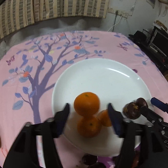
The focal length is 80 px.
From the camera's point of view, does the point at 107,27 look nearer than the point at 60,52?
No

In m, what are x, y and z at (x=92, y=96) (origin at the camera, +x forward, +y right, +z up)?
(0.114, 0.012, -0.019)

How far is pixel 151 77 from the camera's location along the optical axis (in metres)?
0.248

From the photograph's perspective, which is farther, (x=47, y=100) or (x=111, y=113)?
(x=47, y=100)

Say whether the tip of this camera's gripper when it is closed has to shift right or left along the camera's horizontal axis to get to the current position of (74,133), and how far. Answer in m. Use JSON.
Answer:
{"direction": "left", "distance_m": 0.025}

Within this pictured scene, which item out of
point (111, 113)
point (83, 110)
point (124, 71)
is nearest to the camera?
point (111, 113)

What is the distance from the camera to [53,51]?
29.3 centimetres

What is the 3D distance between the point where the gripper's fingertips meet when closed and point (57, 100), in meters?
0.066

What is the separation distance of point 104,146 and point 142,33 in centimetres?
128.5

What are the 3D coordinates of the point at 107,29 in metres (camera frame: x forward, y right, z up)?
(0.862, 0.315, 0.748)

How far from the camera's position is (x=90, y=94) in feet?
0.384

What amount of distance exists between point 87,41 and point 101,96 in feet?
1.006

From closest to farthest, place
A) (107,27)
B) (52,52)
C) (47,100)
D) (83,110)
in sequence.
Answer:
(83,110) → (47,100) → (52,52) → (107,27)

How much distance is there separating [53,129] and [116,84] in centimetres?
20.3

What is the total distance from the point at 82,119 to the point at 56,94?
74mm

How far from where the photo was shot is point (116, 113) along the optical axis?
0.084m

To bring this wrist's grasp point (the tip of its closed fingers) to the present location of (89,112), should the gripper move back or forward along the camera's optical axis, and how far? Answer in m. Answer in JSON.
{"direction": "back", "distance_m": 0.021}

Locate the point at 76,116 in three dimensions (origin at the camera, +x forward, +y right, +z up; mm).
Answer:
(157, -18, -68)

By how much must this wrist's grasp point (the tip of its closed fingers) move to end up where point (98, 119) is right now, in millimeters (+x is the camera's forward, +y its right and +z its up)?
(5, 20, -28)

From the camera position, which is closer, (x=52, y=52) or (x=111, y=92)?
(x=111, y=92)

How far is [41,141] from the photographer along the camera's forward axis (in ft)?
0.391

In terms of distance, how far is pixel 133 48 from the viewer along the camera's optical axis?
386 millimetres

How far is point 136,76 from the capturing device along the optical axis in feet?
0.696

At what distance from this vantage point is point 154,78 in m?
0.249

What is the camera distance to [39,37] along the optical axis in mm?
393

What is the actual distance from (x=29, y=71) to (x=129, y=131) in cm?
29.9

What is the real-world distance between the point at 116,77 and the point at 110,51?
0.164m
